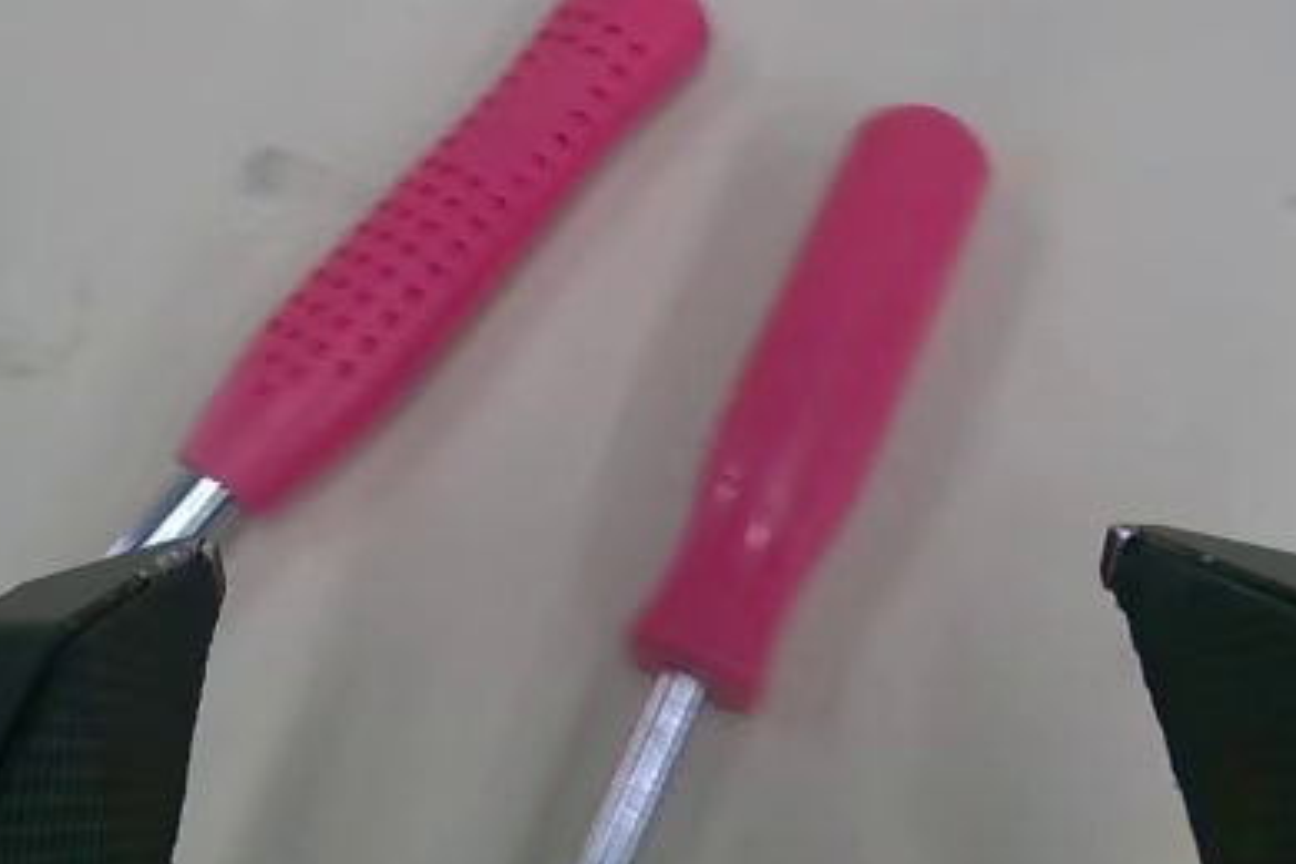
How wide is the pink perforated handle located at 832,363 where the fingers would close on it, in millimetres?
I'd say 18 mm.
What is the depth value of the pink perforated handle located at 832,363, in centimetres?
Roughly 15.8 cm.
